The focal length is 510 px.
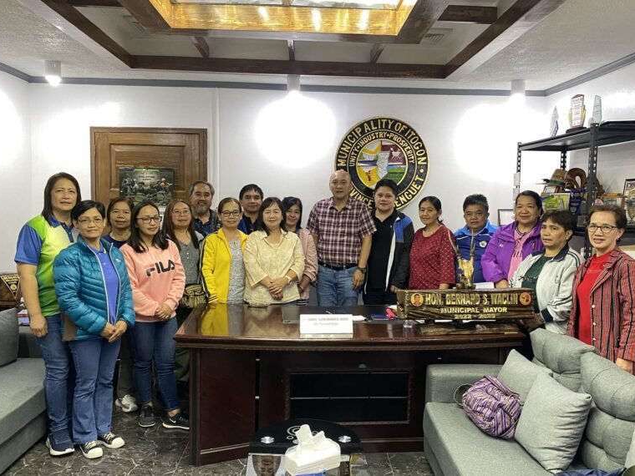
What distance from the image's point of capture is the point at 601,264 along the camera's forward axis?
8.45 ft

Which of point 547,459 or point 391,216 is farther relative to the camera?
point 391,216

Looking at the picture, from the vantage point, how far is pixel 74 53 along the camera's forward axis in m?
3.94

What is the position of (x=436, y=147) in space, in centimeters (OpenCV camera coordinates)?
(118, -90, 507)

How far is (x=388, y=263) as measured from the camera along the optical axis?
12.7 ft

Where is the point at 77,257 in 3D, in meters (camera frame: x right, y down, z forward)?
(-1.23, 0.10, 2.63)

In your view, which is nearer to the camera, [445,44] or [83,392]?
[83,392]

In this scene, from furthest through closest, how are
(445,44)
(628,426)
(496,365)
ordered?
(445,44) → (496,365) → (628,426)

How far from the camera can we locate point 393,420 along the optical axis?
283 cm

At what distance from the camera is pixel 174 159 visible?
4.92 m

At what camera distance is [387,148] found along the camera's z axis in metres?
5.03

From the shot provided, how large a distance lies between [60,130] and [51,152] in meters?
0.23

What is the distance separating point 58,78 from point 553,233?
12.6 ft

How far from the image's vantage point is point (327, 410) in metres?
2.82

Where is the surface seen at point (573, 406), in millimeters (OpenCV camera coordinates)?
(971, 638, 1927)

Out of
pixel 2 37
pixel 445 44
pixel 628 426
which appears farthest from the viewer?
pixel 445 44

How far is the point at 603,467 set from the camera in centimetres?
186

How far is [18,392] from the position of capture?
274 cm

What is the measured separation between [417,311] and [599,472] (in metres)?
1.18

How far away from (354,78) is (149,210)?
7.84 feet

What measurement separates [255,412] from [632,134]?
3022 mm

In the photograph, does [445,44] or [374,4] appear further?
[445,44]

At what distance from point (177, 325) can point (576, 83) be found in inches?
153
